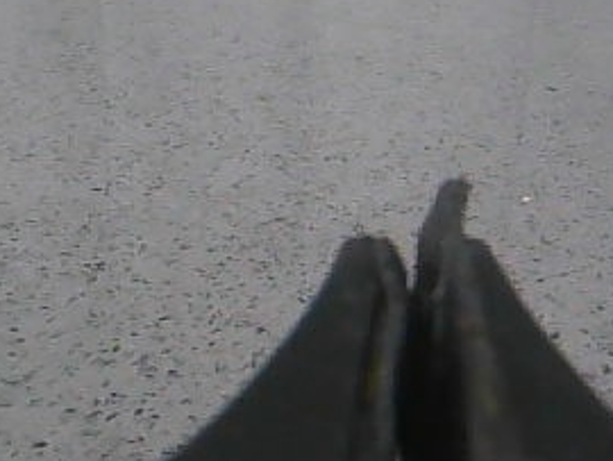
The distance from the camera to pixel 66,303 is 34cm.
Between pixel 475,400 and pixel 101,341, the more distant from the lens is pixel 101,341.
From the camera's viewpoint, the closer of pixel 284,434 and pixel 26,300 is pixel 284,434.
Pixel 51,459 has a depth from the camera of 28cm.
From where the picture was taken, pixel 509,266 is about 37cm away.
